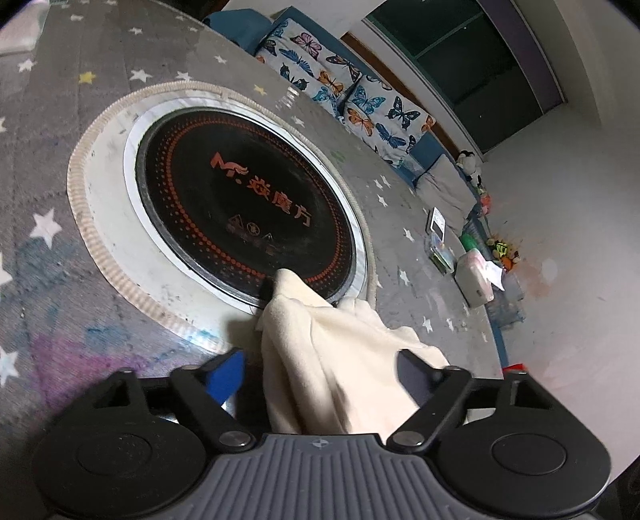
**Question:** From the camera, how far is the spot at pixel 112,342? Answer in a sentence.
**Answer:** The spot at pixel 112,342 appears at a camera distance of 11.7 centimeters.

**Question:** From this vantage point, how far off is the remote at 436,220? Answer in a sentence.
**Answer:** In this image, the depth of the remote at 436,220 is roughly 61.5 centimeters.

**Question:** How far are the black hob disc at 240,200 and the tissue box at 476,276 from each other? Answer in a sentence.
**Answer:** The direct distance between the black hob disc at 240,200 and the tissue box at 476,276 works out to 47.6 centimeters.

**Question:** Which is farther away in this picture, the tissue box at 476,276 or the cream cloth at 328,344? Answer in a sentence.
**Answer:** Depth comparison of the tissue box at 476,276 and the cream cloth at 328,344: the farther is the tissue box.

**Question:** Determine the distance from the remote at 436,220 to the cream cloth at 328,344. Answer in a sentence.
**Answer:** The distance separating the remote at 436,220 and the cream cloth at 328,344 is roughly 52.3 centimeters.

